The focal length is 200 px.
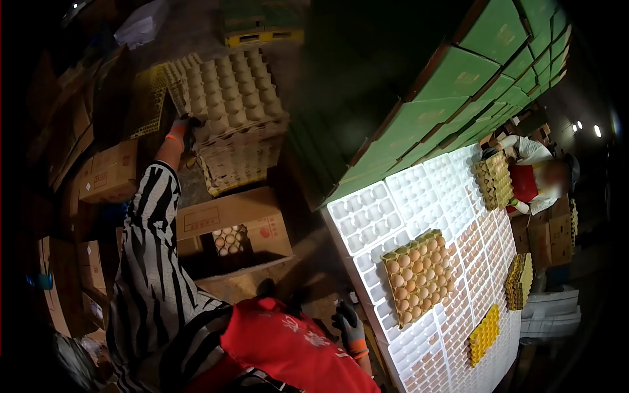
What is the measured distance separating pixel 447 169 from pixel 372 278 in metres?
0.65

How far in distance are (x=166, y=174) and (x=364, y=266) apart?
62.6cm

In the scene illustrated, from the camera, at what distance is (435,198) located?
0.76 metres

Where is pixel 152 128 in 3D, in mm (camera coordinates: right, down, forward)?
(-1363, -521, 1209)

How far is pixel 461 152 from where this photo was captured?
0.95m

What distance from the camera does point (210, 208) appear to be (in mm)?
706

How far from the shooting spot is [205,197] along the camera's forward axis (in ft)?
4.49

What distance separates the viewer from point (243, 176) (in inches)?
32.85

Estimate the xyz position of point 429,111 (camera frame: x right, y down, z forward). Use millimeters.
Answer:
(161, -112, 235)

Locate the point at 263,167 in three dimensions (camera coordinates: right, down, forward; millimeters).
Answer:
(-227, -102, 844)

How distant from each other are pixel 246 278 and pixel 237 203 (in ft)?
2.42

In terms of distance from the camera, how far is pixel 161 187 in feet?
0.95

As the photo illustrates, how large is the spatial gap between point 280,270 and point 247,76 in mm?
1210

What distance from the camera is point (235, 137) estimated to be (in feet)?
1.74

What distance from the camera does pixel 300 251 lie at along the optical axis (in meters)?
1.36

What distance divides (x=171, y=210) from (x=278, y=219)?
501 millimetres

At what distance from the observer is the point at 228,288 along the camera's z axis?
1.11 meters
